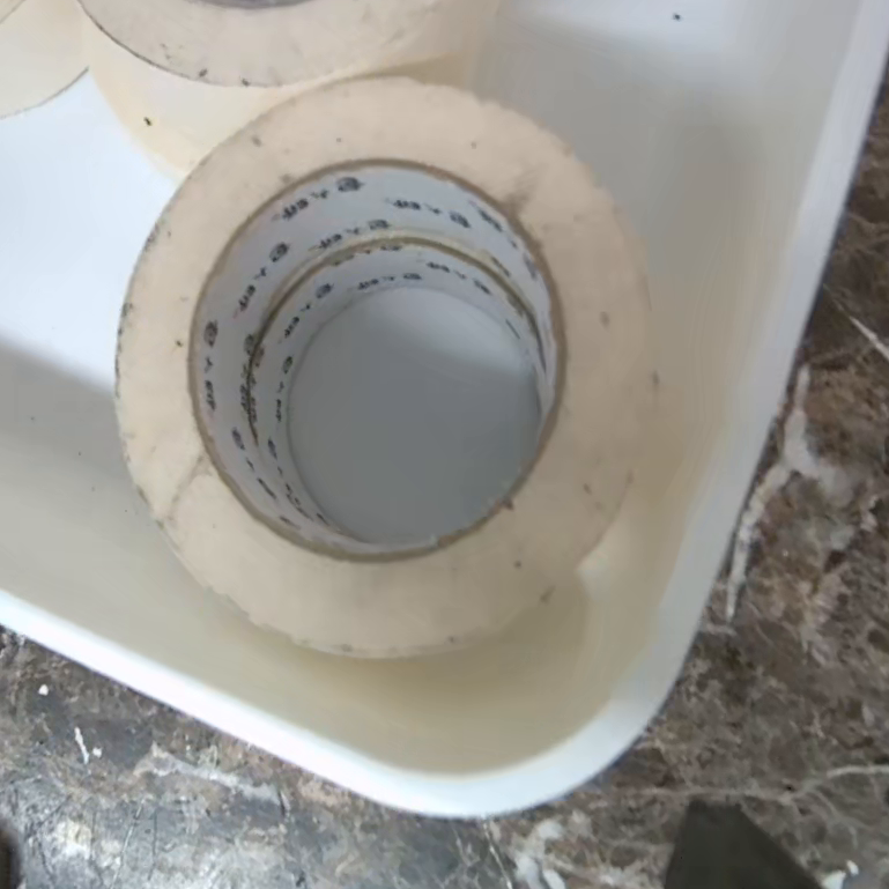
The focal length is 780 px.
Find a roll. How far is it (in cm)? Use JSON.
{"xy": [393, 184], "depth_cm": 17.6}
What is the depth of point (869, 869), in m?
0.203
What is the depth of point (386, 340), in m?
0.242
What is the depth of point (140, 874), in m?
0.239
